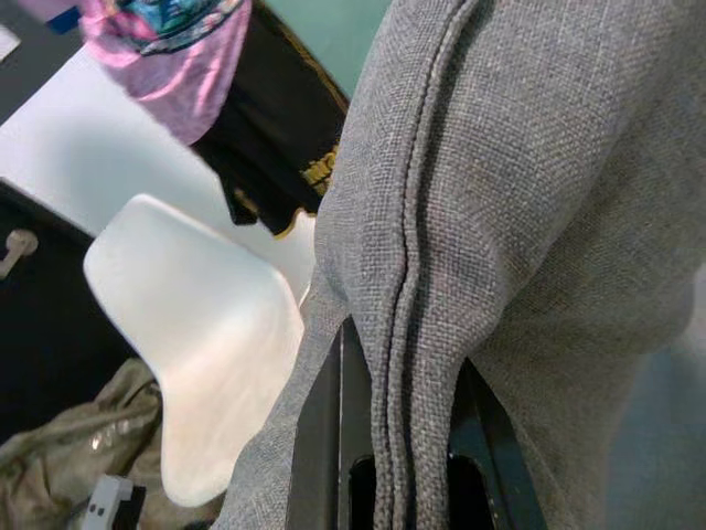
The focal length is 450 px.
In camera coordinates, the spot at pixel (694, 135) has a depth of 102 millimeters.
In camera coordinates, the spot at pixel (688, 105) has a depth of 97 millimeters.
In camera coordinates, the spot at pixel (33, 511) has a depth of 988 millimeters.
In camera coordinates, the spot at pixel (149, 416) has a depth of 1121 millimeters.
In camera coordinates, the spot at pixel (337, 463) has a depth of 63 millimeters.
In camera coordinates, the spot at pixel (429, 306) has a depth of 69 millimeters.
